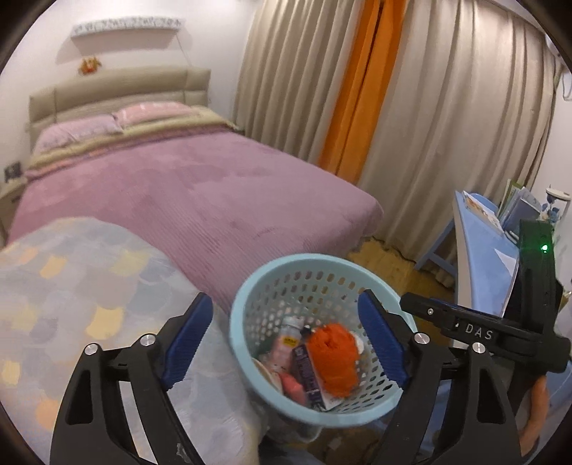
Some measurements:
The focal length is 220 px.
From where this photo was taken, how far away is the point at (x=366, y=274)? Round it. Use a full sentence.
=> The range from the camera to the point at (x=366, y=274) is 36 cm.
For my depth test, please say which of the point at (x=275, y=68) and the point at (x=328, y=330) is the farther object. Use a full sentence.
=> As for the point at (x=275, y=68) and the point at (x=328, y=330), the farther away is the point at (x=275, y=68).
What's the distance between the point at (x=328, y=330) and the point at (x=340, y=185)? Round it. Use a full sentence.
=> The real-world distance between the point at (x=328, y=330) and the point at (x=340, y=185) is approximately 98 cm.
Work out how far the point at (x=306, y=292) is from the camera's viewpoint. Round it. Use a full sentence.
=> The range from the camera to the point at (x=306, y=292) is 40 cm.
